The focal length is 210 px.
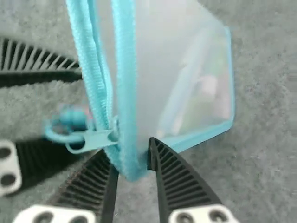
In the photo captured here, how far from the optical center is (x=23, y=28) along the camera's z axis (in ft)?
0.777

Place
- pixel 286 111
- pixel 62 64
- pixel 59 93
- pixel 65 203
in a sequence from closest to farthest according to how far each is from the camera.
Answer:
pixel 65 203
pixel 62 64
pixel 59 93
pixel 286 111

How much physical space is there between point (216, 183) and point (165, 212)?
0.191m

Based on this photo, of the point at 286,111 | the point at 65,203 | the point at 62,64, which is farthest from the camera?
the point at 286,111

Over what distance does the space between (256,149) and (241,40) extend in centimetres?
14.3

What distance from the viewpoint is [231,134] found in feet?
0.851

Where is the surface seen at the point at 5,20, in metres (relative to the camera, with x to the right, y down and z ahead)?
(-0.167, -0.103, 0.234)

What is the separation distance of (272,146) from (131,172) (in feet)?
0.707

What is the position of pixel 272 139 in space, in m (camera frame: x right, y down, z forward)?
(0.151, 0.035, 0.266)

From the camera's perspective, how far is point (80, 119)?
129mm

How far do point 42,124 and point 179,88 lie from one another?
6.08 inches

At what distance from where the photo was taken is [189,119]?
22.2 cm

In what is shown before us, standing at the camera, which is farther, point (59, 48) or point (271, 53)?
point (271, 53)

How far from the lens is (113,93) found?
0.121 metres

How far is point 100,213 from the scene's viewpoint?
0.077m

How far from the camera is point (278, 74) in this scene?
28.0 cm

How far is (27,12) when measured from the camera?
0.783ft

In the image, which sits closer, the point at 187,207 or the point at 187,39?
the point at 187,207

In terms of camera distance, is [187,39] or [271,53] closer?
[187,39]

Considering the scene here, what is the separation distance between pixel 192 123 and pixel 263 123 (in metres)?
0.107

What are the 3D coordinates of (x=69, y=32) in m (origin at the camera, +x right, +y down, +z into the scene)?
(-0.097, -0.091, 0.244)

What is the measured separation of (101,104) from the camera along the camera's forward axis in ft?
0.389
